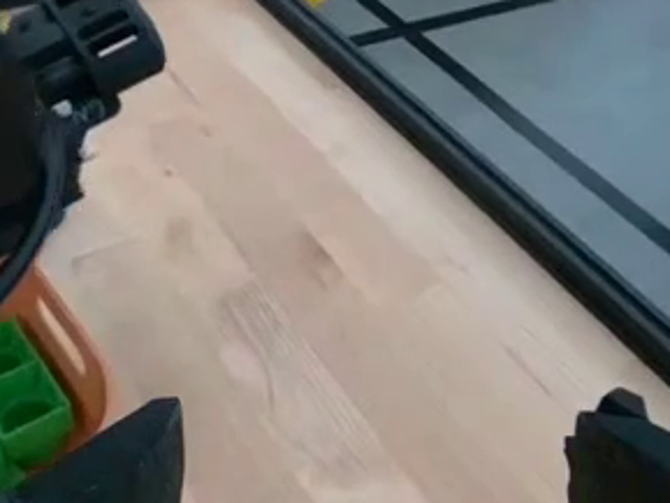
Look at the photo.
**Question:** How far is pixel column 270, row 490 from where the picture was taken?
A) 34.0cm B) 57.6cm
**Answer:** A

**Question:** How far is pixel column 297, row 283 from where the picture was taken?
A) 28.8cm B) 43.4cm
**Answer:** B

**Question:** How far is pixel column 98, row 497 from where the picture was taken?
A) 12.9cm B) 4.0cm C) 2.2cm D) 7.1cm
**Answer:** D

**Question:** How far is pixel column 404, row 311 from where the picture was taken?
A) 42.8cm B) 28.1cm
**Answer:** A

